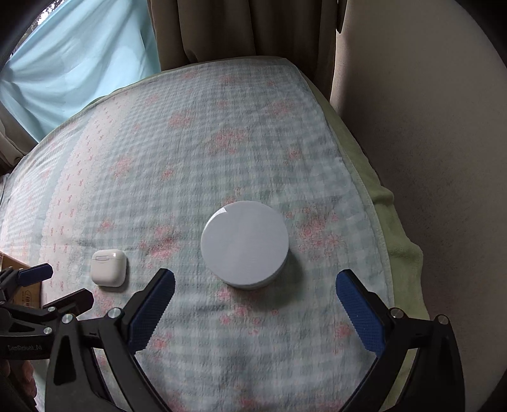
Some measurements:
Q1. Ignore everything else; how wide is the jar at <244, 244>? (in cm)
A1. 6.8 cm

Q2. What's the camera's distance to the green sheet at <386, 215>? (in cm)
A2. 19.0 cm

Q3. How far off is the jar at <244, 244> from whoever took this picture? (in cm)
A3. 14.2 cm

